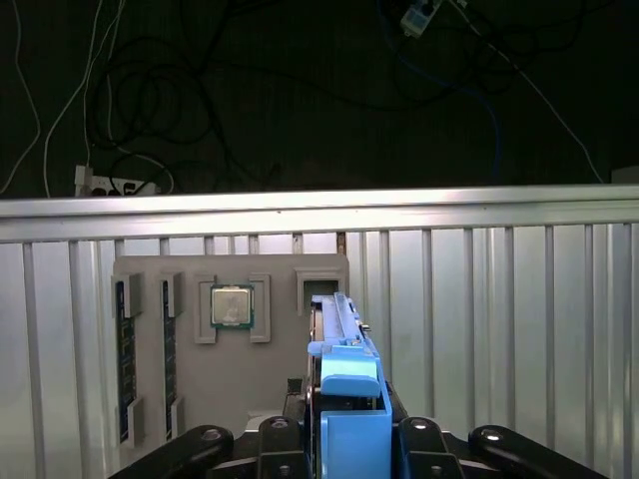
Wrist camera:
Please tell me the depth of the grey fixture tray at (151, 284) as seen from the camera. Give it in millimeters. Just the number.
343
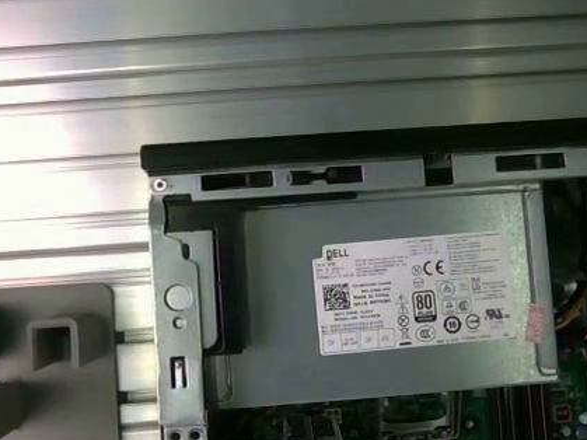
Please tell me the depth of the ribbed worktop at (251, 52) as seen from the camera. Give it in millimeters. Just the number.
384
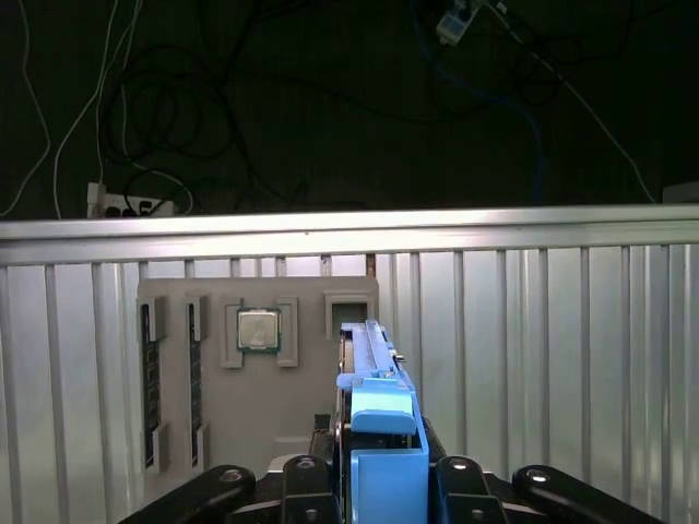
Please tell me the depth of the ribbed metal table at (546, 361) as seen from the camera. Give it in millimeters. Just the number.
402
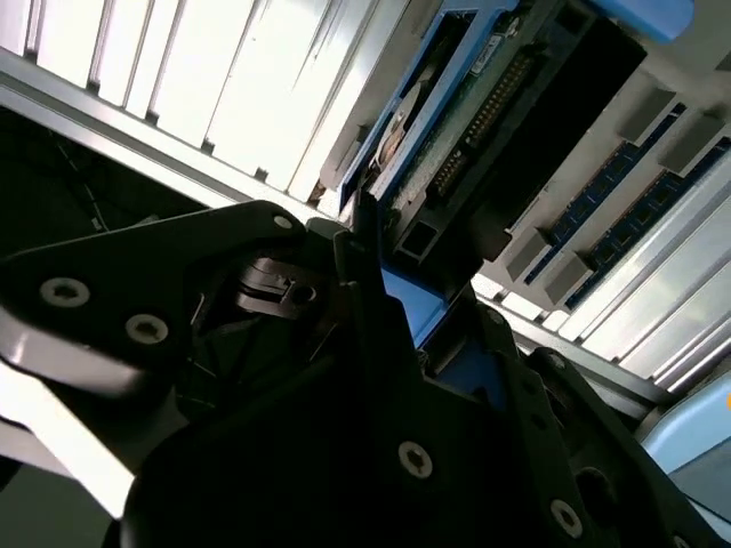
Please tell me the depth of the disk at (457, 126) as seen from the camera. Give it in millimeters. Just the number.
129
